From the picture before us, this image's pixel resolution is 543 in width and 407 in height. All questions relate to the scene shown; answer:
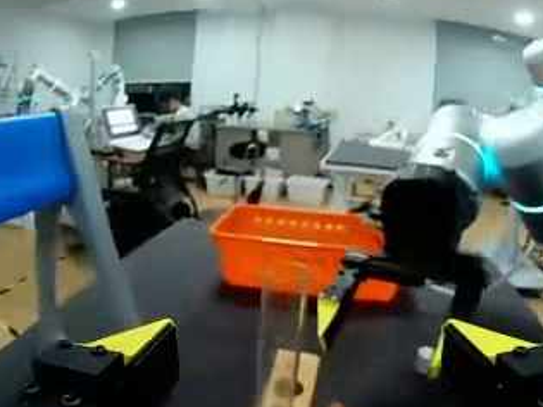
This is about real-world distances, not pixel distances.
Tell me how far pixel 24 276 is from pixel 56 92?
133.0 centimetres

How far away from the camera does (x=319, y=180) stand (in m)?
3.88

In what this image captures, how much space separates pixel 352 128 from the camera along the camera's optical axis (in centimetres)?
511.5

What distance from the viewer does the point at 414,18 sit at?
4.55 m

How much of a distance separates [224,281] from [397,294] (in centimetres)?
27.1

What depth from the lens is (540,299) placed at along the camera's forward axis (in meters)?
1.83

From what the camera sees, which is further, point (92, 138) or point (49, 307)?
point (92, 138)

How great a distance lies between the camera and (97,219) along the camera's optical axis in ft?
0.90

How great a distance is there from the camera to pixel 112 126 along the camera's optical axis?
2129 mm

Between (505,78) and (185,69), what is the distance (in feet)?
16.58

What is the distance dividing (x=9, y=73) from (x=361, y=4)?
4.83m

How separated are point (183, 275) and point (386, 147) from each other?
2380 millimetres

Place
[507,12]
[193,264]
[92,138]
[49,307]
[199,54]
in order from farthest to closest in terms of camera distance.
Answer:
1. [199,54]
2. [507,12]
3. [92,138]
4. [193,264]
5. [49,307]

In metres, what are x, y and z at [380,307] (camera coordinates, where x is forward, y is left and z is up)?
(0.502, -0.156, -0.153)

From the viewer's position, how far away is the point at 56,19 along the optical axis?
428.2cm

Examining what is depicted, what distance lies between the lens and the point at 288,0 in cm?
453.4

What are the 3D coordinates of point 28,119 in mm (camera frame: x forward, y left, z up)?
(218, 178, 58)

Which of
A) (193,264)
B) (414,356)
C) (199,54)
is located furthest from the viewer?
(199,54)

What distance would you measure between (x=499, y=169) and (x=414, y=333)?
0.24 m

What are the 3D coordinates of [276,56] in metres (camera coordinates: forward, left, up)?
(5.085, -0.047, 2.162)

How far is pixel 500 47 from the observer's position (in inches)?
173.48

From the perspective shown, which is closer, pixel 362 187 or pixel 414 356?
pixel 414 356

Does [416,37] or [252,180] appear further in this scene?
[416,37]
